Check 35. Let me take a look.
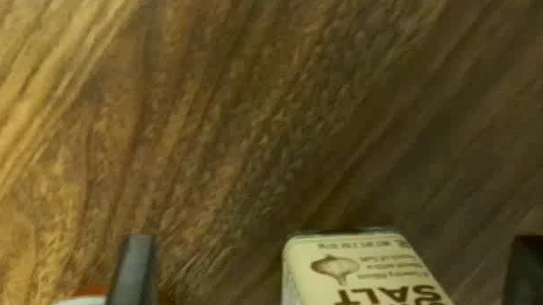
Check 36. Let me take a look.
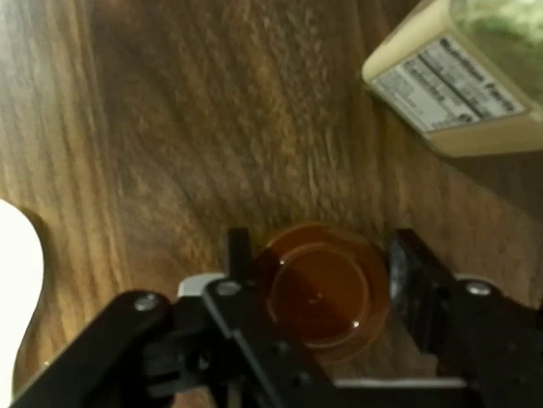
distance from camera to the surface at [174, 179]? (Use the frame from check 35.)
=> 8.3 inches
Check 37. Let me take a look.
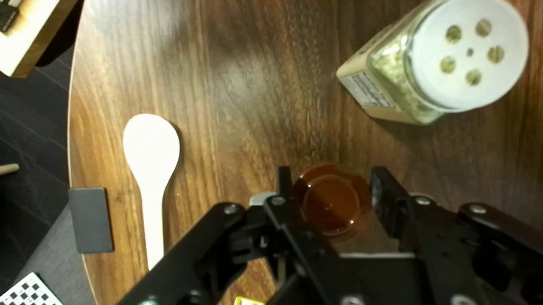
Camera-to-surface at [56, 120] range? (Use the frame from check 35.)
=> 7.8 inches
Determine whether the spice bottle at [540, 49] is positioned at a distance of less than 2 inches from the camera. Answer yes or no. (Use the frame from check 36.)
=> no
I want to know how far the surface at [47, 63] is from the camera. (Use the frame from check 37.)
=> 18.8 inches
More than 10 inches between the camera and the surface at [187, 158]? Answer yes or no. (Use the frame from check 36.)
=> no
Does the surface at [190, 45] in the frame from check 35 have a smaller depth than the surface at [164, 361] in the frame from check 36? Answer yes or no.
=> no
